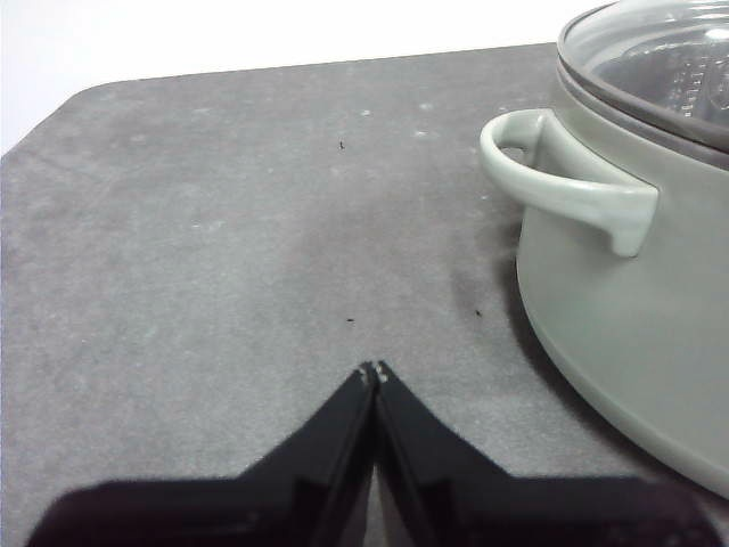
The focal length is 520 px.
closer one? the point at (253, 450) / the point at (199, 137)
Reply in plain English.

That would be the point at (253, 450).

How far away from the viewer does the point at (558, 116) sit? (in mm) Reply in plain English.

Looks like 204 mm.

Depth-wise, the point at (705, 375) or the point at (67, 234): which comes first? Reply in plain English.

The point at (705, 375) is in front.

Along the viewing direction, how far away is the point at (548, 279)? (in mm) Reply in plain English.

Estimated at 228 mm.

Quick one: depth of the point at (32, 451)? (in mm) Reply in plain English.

The point at (32, 451) sits about 242 mm away.

